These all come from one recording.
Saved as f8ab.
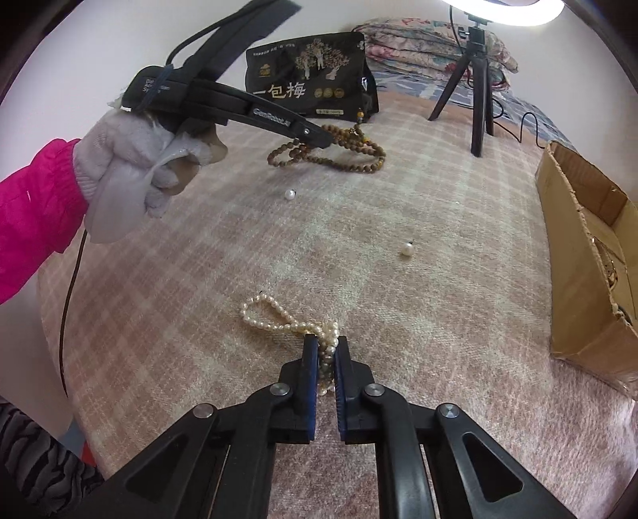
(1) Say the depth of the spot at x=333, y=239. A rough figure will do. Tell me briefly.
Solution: Approximately 17 cm.
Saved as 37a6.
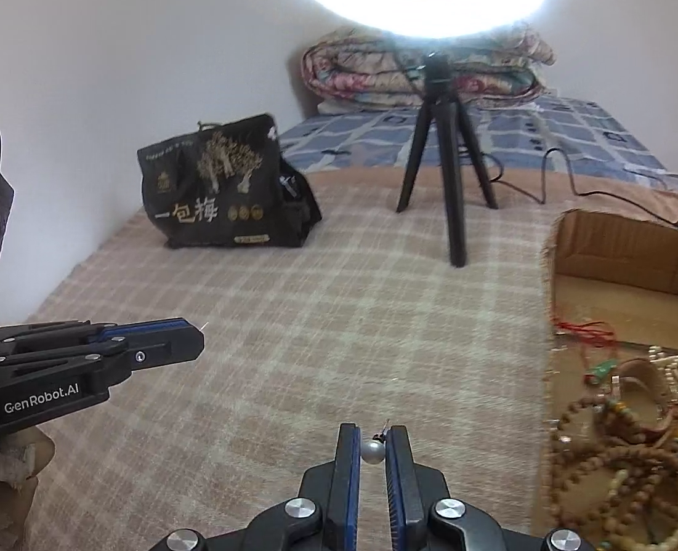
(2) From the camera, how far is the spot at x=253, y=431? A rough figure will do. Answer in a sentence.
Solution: It's about 23 cm away.
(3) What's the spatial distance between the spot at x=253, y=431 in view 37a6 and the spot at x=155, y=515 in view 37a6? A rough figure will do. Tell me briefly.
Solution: Straight line: 9 cm.
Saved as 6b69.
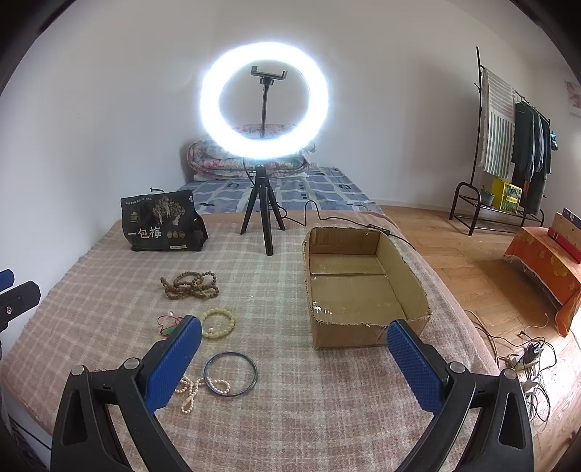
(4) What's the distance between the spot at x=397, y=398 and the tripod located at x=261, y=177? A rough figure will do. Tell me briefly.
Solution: Somewhere around 48 cm.
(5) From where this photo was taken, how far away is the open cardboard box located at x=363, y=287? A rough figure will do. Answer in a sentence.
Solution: That's 39 cm.
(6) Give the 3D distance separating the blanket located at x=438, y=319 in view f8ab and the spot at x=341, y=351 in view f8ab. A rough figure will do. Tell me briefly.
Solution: 6 cm or so.
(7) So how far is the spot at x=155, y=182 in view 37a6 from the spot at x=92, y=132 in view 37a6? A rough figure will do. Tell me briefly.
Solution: About 27 cm, straight-line.
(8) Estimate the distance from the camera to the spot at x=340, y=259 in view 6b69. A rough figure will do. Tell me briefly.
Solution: 47 cm or so.
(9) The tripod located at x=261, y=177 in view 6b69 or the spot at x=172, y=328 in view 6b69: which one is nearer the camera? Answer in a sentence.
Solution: The spot at x=172, y=328 in view 6b69 sits closer.
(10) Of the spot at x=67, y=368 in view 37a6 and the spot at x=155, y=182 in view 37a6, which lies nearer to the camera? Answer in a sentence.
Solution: It looks like the spot at x=67, y=368 in view 37a6 is nearer.
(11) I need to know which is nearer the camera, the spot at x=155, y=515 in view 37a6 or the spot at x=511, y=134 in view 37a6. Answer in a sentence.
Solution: Pretty sure it's the spot at x=155, y=515 in view 37a6.
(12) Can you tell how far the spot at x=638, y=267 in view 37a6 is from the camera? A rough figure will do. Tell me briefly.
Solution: 25 cm or so.
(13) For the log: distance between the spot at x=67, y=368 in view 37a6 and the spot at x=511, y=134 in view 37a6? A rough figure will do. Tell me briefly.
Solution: roughly 86 cm
